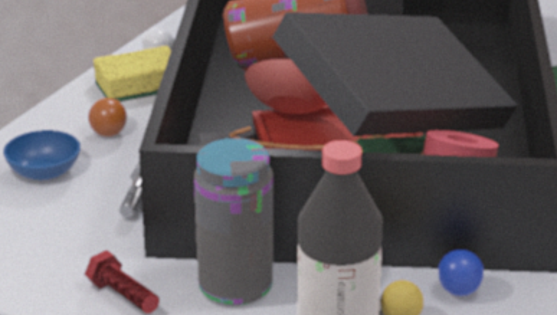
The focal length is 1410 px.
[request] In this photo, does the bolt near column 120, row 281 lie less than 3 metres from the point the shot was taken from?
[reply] Yes
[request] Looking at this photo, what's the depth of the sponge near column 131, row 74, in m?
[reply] 1.63 metres
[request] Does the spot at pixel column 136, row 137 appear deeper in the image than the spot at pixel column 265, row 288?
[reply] Yes
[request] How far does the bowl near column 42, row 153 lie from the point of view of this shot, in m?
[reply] 1.53 metres
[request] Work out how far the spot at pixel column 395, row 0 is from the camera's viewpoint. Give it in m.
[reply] 1.76 metres
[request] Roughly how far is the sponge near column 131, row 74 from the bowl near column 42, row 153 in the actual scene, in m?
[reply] 0.16 metres
